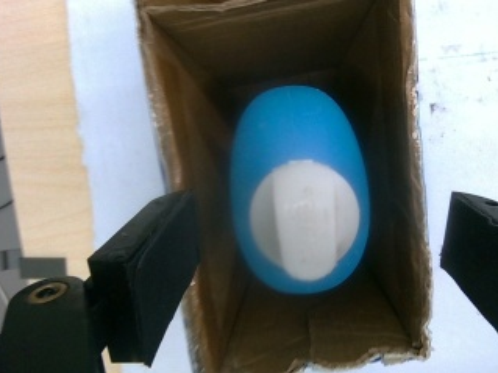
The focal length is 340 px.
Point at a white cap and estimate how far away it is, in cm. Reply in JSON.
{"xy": [305, 205], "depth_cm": 9.8}
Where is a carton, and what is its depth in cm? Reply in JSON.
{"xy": [228, 49], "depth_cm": 17.2}
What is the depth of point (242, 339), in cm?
16.7
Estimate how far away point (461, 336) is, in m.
0.304
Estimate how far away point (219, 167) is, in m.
0.203
